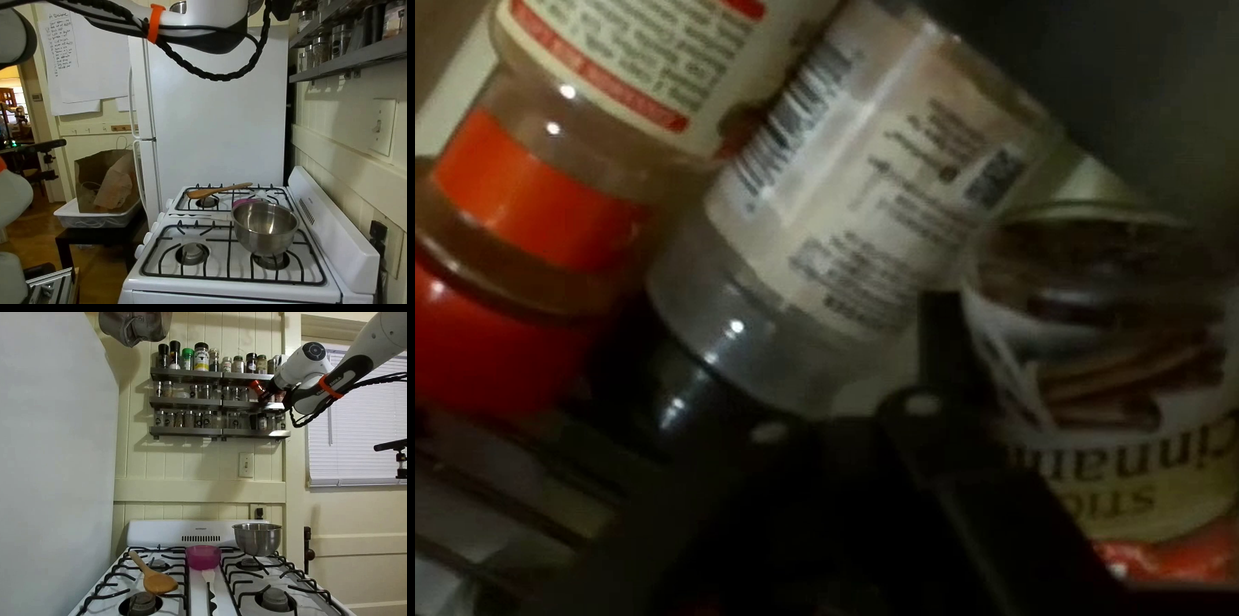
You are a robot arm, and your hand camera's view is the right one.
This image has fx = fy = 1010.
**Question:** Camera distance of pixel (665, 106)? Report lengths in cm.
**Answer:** Its depth is about 15.3 centimeters.

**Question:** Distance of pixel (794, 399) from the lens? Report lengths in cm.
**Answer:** 17.3 centimeters or so.

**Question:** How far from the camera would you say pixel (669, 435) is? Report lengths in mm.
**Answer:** About 177 millimeters from the camera.

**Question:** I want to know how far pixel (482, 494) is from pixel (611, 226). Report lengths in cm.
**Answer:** Around 5.1 centimeters, point to point.

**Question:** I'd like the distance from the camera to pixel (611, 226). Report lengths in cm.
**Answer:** Pixel (611, 226) sits about 16.7 centimeters away.

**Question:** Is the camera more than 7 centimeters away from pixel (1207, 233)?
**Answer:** Yes.

